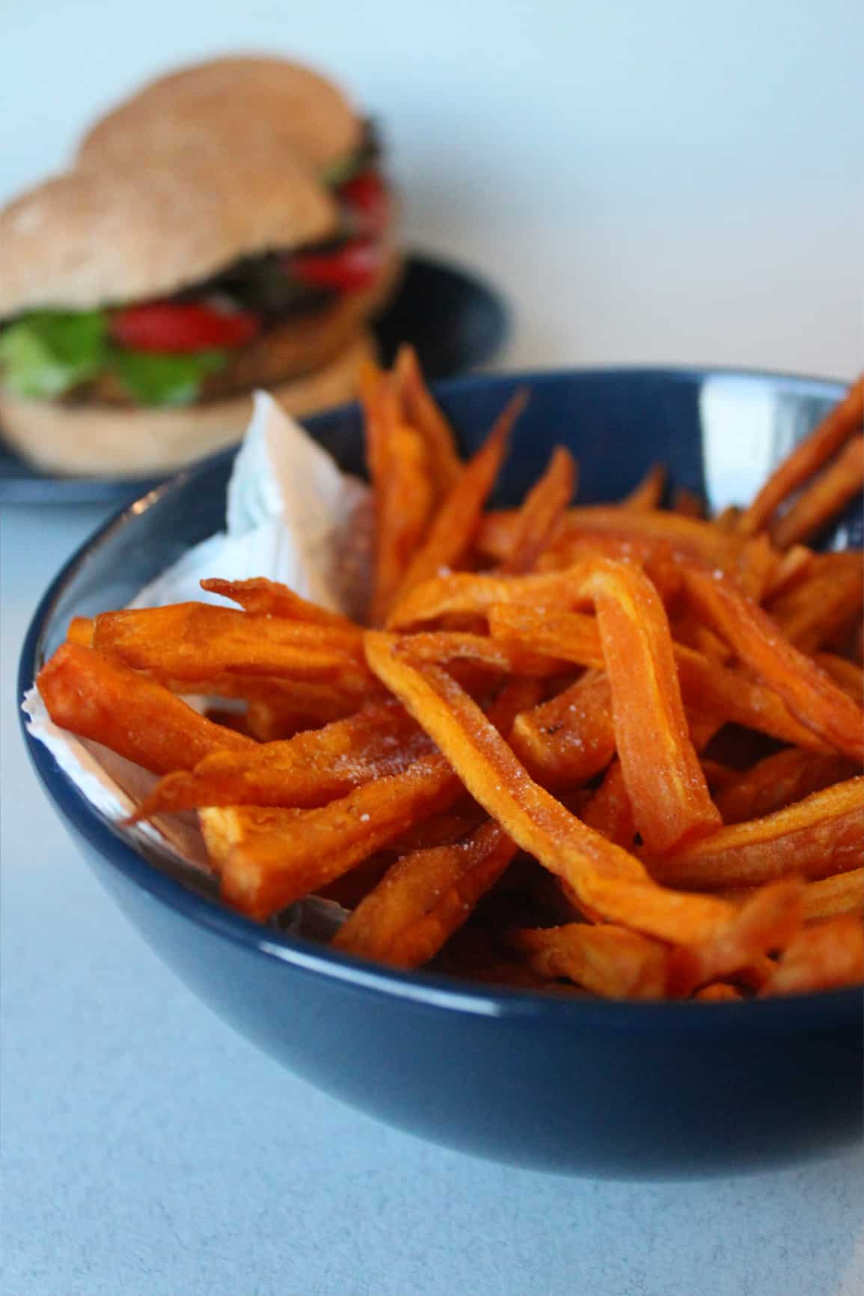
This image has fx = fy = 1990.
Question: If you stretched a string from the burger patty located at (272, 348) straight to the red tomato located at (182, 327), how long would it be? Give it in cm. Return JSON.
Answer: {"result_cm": 3.2}

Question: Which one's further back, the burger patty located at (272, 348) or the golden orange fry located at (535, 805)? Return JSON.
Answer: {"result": "burger patty"}

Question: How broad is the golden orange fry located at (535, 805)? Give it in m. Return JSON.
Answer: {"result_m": 0.010}

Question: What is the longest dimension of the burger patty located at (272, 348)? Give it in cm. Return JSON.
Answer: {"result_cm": 11.2}

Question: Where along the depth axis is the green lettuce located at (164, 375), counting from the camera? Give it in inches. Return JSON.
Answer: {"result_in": 24.2}

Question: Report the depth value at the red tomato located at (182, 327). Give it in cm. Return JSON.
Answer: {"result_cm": 62.0}

